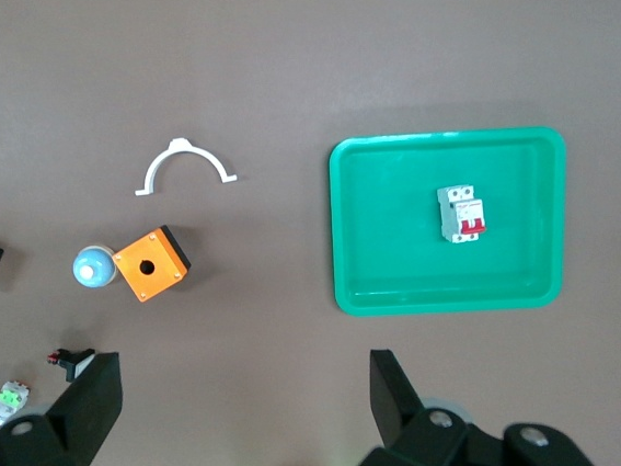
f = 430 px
Looking through the camera, the green tray is about 62 centimeters away.
The breadth of the green tray is about 33 centimeters.
